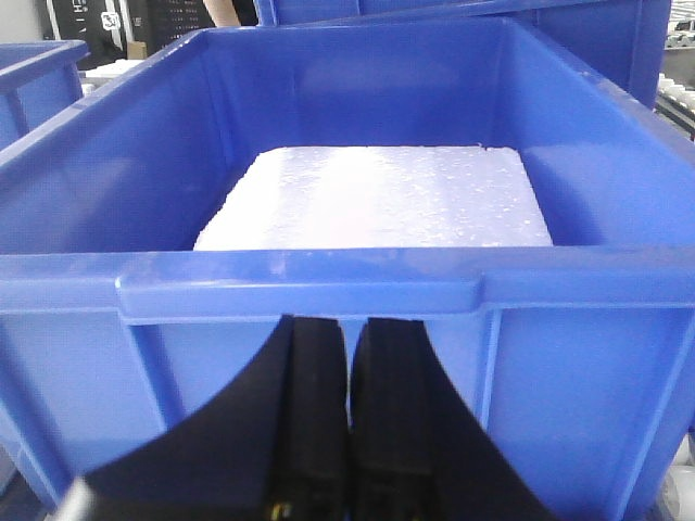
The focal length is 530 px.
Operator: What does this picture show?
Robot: A robot gripper's dark fingers point toward a large blue plastic bin with a white slab inside, with more blue bins around it.
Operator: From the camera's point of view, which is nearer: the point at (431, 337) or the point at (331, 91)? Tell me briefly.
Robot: The point at (431, 337) is closest.
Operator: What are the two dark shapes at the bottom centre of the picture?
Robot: They are the dark fingers of the gripper.
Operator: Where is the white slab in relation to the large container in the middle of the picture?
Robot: Inside the container
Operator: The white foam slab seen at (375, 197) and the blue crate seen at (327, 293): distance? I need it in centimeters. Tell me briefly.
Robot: 26.0 centimetres
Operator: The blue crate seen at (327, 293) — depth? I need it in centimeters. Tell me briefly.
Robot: About 16.8 centimetres.
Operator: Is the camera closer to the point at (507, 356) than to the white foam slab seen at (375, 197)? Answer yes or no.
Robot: Yes
